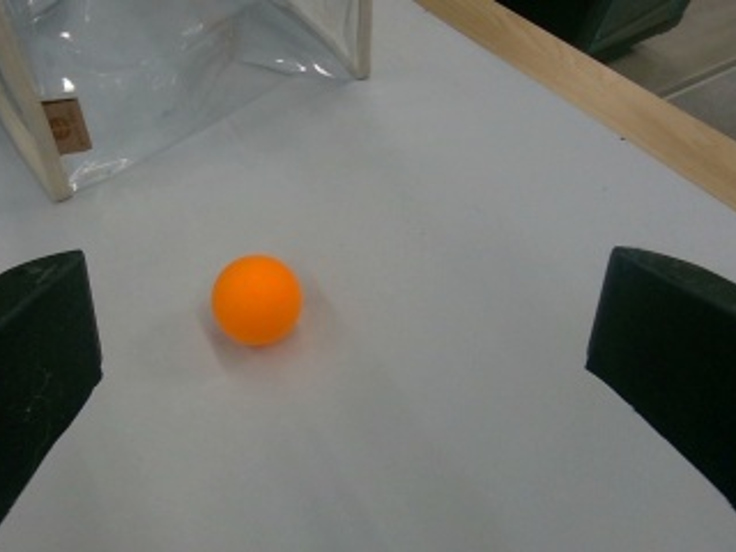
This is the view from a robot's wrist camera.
If the small brown label were picked up and set down at the orange ball, it would have traveled across the image to the right.
Sliding the orange ball over to the small brown label would move it in the image in this vertical direction: up.
